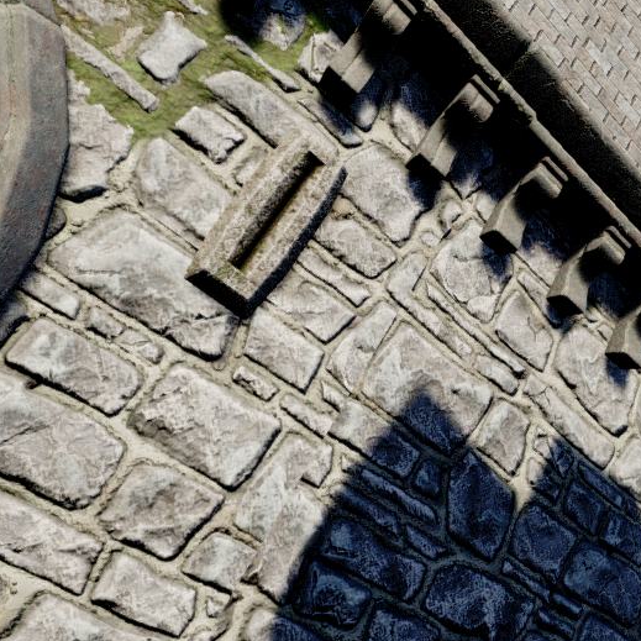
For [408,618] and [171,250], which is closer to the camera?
[171,250]

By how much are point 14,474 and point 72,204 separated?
178 centimetres

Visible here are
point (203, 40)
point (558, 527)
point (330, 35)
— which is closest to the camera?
point (203, 40)

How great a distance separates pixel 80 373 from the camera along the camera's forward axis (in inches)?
101

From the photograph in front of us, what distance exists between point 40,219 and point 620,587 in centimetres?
625

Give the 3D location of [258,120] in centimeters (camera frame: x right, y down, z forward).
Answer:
(-49, -156, 322)

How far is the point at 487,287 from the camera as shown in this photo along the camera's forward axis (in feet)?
12.8

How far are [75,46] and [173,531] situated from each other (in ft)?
11.2

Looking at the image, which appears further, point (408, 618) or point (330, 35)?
point (330, 35)

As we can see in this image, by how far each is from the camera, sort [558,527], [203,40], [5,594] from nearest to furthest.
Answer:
1. [5,594]
2. [203,40]
3. [558,527]

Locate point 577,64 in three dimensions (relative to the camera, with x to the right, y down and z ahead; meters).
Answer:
(2.39, -2.37, 3.92)

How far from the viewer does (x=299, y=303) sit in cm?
316

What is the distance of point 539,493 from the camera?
383cm

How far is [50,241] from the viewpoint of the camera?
8.52 feet

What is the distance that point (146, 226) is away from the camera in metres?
2.82

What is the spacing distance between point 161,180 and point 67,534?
2462 millimetres

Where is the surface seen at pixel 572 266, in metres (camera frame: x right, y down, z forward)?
(2.57, -0.54, 4.14)

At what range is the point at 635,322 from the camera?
4375mm

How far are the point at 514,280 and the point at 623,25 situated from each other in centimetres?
277

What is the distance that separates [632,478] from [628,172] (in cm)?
322

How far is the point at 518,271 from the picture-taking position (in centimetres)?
405

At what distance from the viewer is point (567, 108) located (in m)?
3.78
